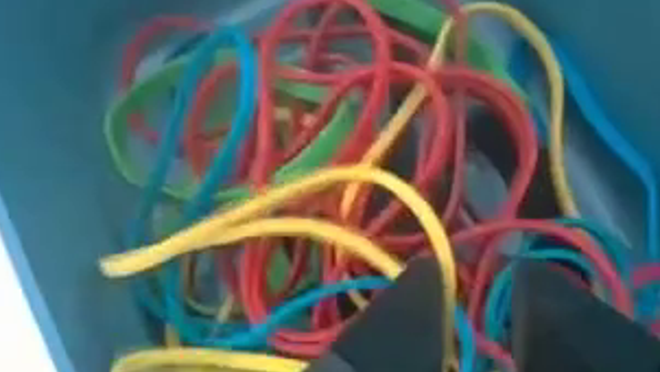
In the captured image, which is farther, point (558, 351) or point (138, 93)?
point (138, 93)

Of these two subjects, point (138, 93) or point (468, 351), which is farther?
point (138, 93)

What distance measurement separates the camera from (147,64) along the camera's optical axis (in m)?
0.188

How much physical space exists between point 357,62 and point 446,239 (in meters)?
0.055

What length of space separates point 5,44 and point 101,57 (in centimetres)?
2.8

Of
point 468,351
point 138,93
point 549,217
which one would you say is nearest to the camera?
point 468,351

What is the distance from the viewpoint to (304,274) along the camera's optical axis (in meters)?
0.155

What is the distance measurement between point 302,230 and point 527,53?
8.1 cm

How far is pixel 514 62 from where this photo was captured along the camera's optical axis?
0.180 meters

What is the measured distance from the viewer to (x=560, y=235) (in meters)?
0.144

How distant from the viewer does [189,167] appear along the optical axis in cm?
17.3

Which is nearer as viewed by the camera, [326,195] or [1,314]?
[326,195]

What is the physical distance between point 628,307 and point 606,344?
7.2cm

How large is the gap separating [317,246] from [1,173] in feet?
0.206

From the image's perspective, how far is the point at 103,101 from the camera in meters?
0.181

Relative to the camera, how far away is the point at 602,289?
0.143m

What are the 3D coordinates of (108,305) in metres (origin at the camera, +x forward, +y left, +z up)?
(0.145, 0.043, -0.024)

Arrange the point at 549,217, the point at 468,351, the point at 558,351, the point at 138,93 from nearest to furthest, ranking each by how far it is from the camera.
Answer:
the point at 558,351 → the point at 468,351 → the point at 549,217 → the point at 138,93

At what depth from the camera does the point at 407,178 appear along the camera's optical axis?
0.155 m

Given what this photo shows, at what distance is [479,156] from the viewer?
17.4 cm

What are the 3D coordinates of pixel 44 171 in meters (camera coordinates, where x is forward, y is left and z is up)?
(0.152, 0.058, 0.003)

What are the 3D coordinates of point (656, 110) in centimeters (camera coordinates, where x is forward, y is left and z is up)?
(15.4, -7.5, 1.7)

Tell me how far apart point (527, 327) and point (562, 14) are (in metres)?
0.103
